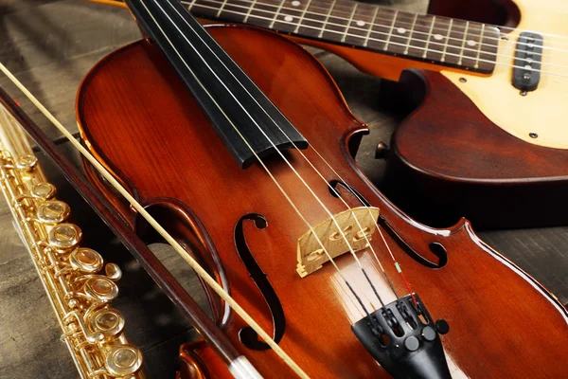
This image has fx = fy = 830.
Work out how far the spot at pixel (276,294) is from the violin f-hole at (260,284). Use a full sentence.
The straight-line distance between the spot at pixel (276,294) and the violin f-hole at (260,284) is 10 millimeters.

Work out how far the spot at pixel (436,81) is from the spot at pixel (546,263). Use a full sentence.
The straight-line distance between the spot at pixel (436,81) and the spot at pixel (546,263) is 140 millimeters.

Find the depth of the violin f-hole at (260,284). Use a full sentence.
In camera coordinates, the violin f-hole at (260,284) has a depth of 413 millimeters.

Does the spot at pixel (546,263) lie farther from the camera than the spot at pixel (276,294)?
Yes

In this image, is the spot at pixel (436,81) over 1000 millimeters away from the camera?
No

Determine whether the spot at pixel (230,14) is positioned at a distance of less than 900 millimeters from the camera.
Yes

